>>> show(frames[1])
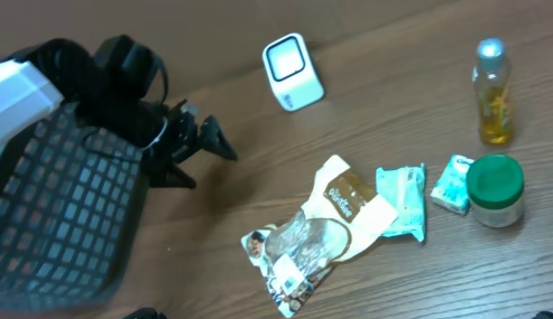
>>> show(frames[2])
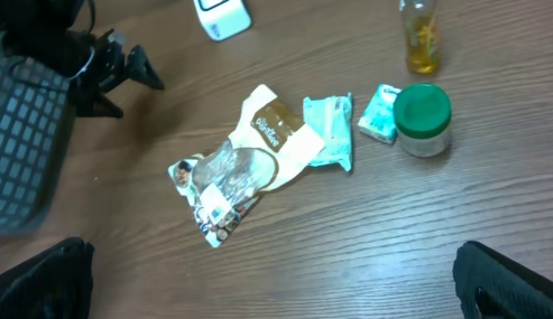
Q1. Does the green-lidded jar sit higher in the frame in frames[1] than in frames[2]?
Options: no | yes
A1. no

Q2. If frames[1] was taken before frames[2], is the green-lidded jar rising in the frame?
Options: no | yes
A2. yes

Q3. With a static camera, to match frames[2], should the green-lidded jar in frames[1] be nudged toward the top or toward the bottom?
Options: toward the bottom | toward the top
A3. toward the top

